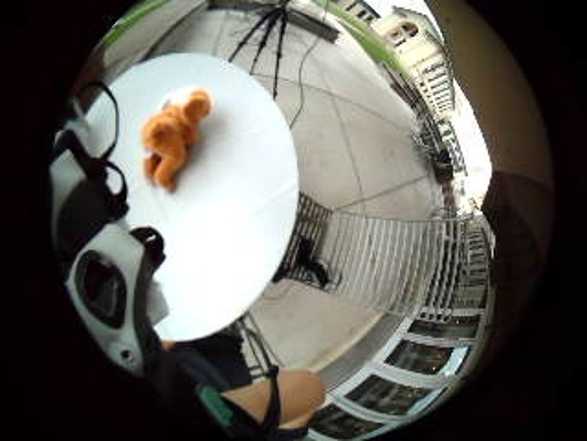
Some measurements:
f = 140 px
The depth of the spot at x=248, y=120 is 27.7 centimeters.
The depth of the spot at x=285, y=186 is 31.3 centimeters.
The depth of the spot at x=252, y=280 is 25.0 centimeters.
